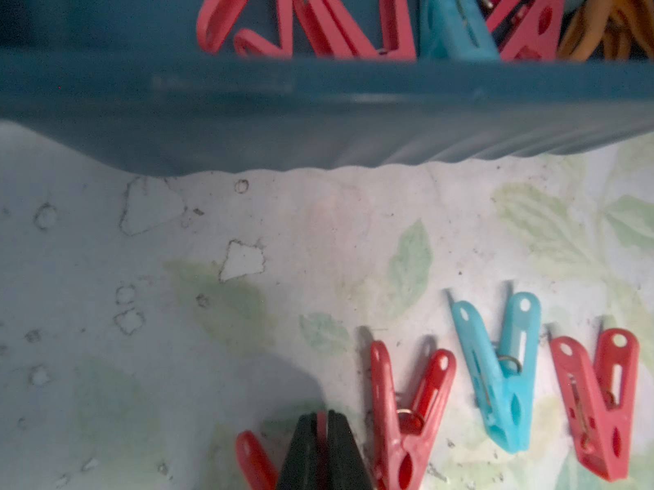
Q: depth of the counter at pixel (108, 297)
In m, please. Use a full sentence.
A: The camera sees the counter at pixel (108, 297) at a depth of 0.089 m.
Q: What distance is the blue clip at pixel (498, 382) from the camera at in m? Use a full sentence.
A: The scene depth at the blue clip at pixel (498, 382) is 0.100 m.
Q: What's the range from the camera to the point at (611, 456) in m? Use a full sentence.
A: The z-distance from the camera to the point at (611, 456) is 0.106 m.
Q: Checking: how far is the red clothespin at pixel (249, 455) from my camera right now in m? Use a full sentence.
A: The distance between the lens and the red clothespin at pixel (249, 455) is 0.090 m.
Q: Depth to the end red clip at pixel (596, 403), please. In m, please. Use a full sentence.
A: The z-distance from the camera to the end red clip at pixel (596, 403) is 0.106 m.
Q: I need to know if the point at (580, 473) is closer than 0.2 m to the camera. Reply YES or NO.
A: YES
Q: Taking depth into account, what's the distance between the blue clip at pixel (498, 382) and the point at (611, 456) in m? Use a full sentence.
A: Between the blue clip at pixel (498, 382) and the point at (611, 456), the distance is 0.059 m.
